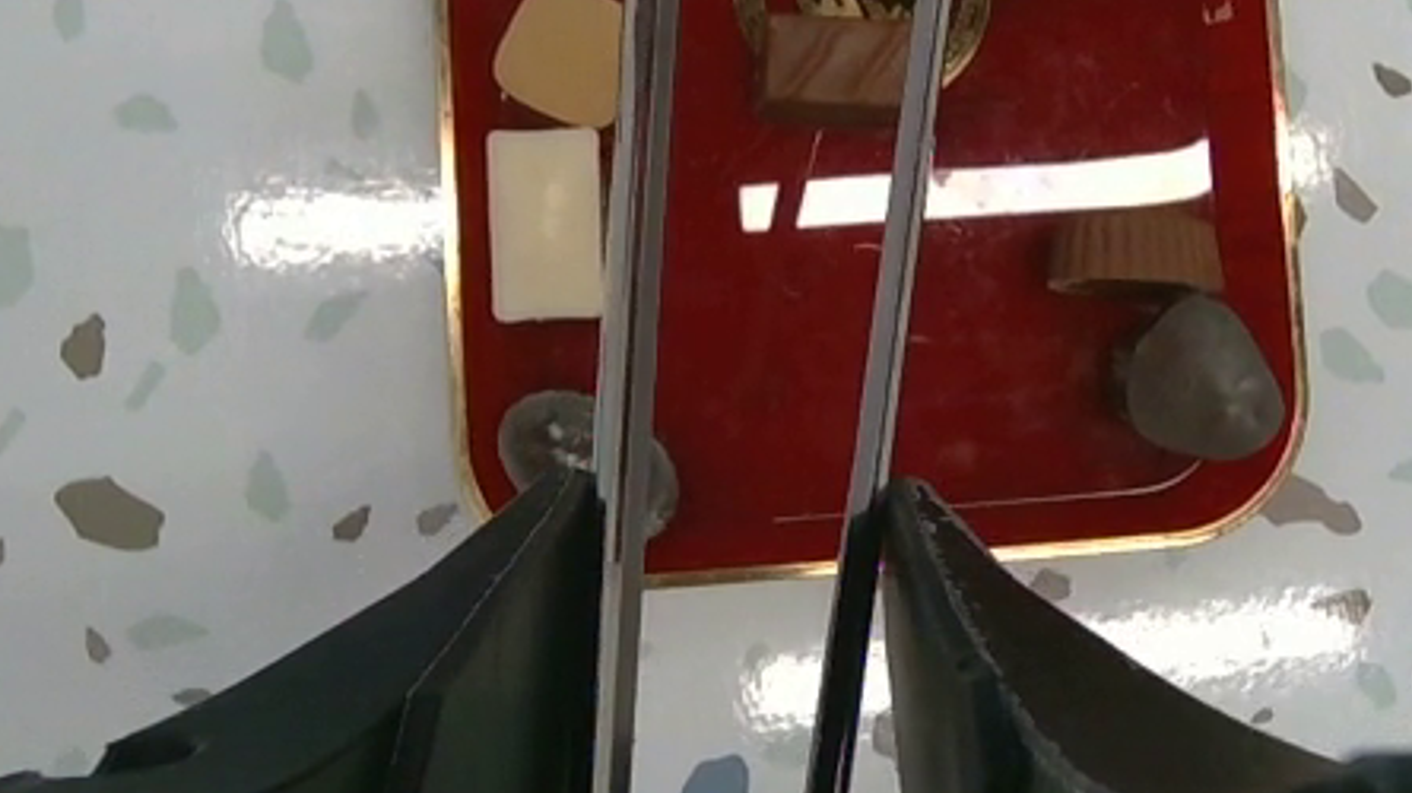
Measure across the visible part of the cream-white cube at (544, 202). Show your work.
True size ≈ 3.6 cm
Endpoints: (542, 130), (548, 317)
Apparent size = √((548 − 542)² + (317 − 130)²) = 187 px
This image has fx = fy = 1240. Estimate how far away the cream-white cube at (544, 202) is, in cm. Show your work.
Distance from the camera = focal length × true size ÷ apparent size = 1240 × 3.6 ÷ 187 = 23.9 cm
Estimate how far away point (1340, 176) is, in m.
0.273
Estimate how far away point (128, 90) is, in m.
0.246
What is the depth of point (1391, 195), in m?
0.274
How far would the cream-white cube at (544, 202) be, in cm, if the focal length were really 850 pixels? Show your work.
Distance from the camera = focal length × true size ÷ apparent size = 850 × 3.6 ÷ 187 = 16.4 cm
